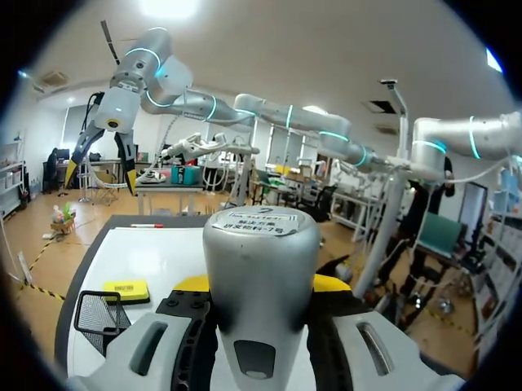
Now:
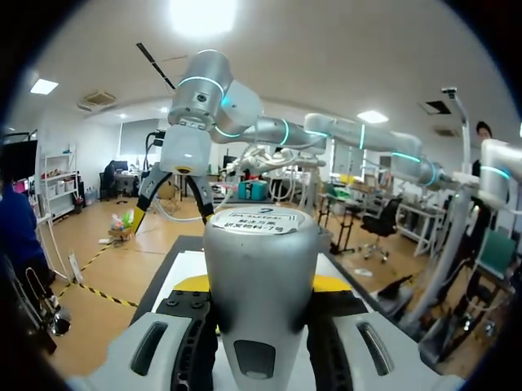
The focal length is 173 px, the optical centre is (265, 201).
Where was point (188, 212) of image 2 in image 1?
[125, 201]
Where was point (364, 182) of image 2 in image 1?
[299, 172]
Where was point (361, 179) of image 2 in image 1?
[297, 170]
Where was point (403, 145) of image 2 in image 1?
[330, 124]
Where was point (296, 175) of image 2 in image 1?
[230, 165]
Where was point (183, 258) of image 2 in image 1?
[112, 237]
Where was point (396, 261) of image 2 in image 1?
[333, 246]
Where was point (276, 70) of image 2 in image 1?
[224, 59]
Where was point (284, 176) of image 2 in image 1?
[219, 165]
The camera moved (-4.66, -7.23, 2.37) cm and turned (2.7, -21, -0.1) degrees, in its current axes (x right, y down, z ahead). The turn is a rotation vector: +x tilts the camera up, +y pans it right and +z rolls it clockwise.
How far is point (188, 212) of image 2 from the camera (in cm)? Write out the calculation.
Match in image 1: (125, 201)
Lens distortion: too large to triangulate
Depth ≈ 351.3 cm
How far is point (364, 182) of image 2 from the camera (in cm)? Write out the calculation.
Match in image 1: (299, 172)
Lens distortion: too large to triangulate
Depth ≈ 392.7 cm
